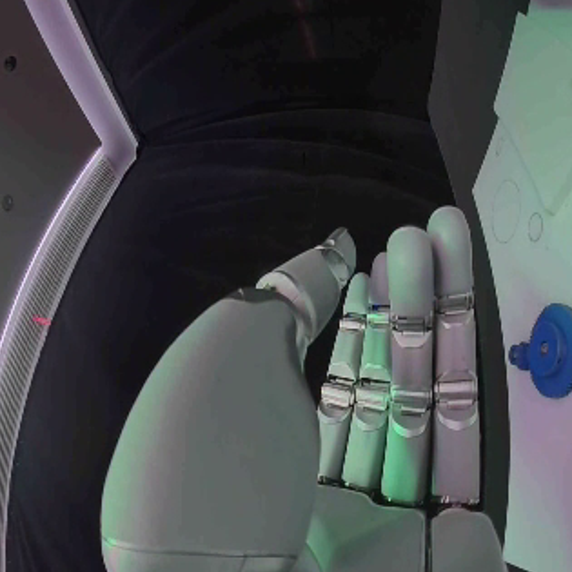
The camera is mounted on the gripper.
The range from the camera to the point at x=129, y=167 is 143.0 centimetres.
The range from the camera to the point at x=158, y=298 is 79.6 centimetres.
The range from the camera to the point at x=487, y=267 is 25.9 centimetres.
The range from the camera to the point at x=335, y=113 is 103.7 centimetres.
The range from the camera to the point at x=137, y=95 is 132.8 centimetres.
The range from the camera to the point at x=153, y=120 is 141.1 centimetres.
